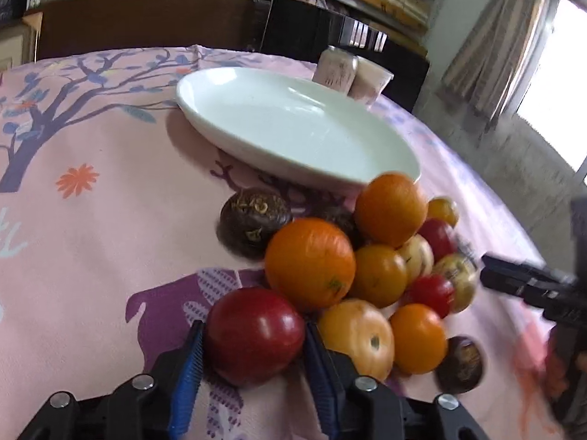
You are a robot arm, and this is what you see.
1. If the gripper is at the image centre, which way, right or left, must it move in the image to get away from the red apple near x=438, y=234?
left
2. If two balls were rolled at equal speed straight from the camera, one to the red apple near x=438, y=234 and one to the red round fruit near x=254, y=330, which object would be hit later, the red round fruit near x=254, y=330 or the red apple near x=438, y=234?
the red apple
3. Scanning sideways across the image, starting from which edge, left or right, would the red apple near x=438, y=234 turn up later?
left
